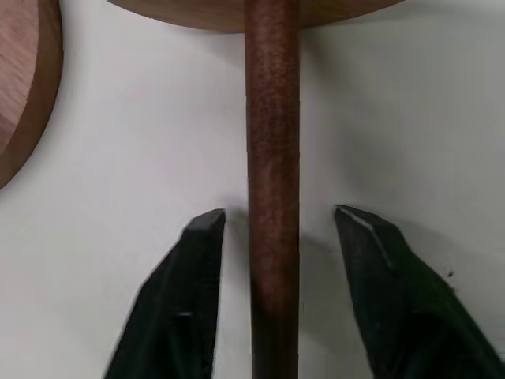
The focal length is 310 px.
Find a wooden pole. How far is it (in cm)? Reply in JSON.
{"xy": [272, 45], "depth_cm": 7.3}
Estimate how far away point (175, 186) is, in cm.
12.1
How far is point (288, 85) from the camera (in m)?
0.07
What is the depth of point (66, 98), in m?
0.13
